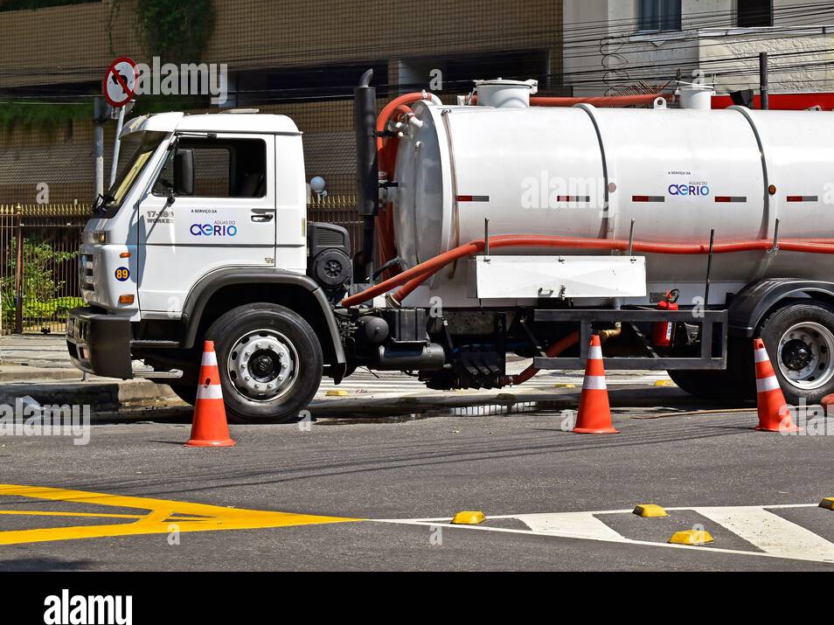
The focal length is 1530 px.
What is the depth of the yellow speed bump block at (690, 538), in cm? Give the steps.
Edges: (669, 538), (713, 538)
Physical size ~ 22.6 cm
Size in the image = 713 - 669 = 44 px
Depth = focal length * physical size / size in the image = 1530 * 22.6 / 44 = 785.9 cm
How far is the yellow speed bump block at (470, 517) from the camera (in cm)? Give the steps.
Edges: (451, 518), (485, 518)
Physical size ~ 18.9 cm
Size in the image = 485 - 451 = 34 px
Depth = focal length * physical size / size in the image = 1530 * 18.9 / 34 = 850.5 cm
